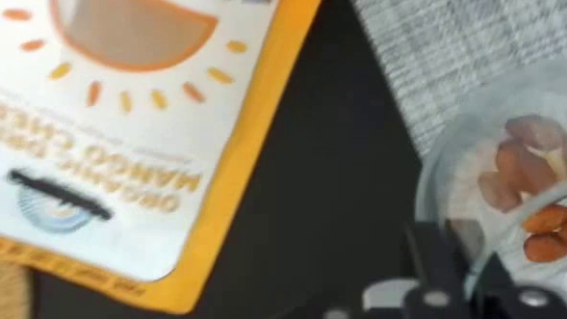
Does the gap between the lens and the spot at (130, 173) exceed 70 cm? Nope.
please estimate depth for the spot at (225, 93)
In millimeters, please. 280 mm.
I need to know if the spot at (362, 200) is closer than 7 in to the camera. Nope.
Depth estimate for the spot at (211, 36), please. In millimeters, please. 260 mm.
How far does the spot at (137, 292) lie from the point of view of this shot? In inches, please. 12.8 in.
